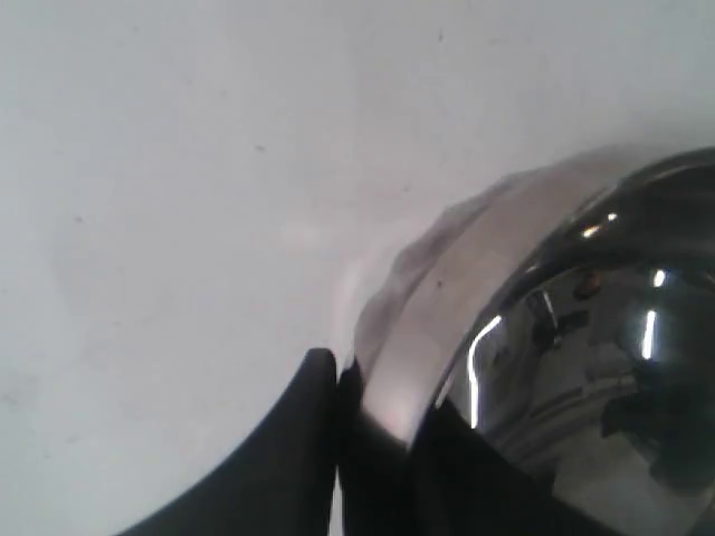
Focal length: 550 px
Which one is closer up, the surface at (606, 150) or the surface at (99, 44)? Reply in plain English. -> The surface at (606, 150) and the surface at (99, 44) differ in depth, and the closer of them is the surface at (99, 44).
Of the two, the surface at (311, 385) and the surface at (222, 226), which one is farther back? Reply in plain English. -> Checking the surface at (311, 385) against the surface at (222, 226), the farther from the camera turns out to be the surface at (222, 226).
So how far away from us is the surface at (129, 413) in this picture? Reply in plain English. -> The camera sees the surface at (129, 413) at a depth of 139 mm.
